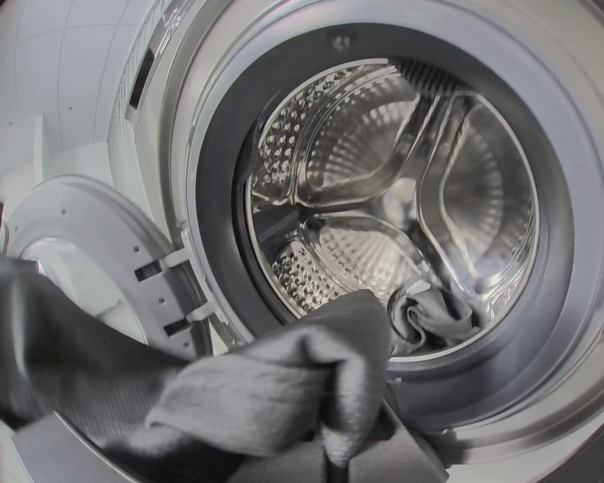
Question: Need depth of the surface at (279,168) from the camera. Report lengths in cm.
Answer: About 44.6 cm.

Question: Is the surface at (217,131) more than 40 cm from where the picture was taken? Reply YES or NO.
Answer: NO.

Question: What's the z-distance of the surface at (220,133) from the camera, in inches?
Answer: About 6.3 in.

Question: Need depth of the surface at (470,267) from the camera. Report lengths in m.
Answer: About 0.308 m.

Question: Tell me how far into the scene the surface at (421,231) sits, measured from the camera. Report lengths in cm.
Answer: About 33.8 cm.

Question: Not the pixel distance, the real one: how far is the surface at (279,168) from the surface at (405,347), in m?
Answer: About 0.414 m.

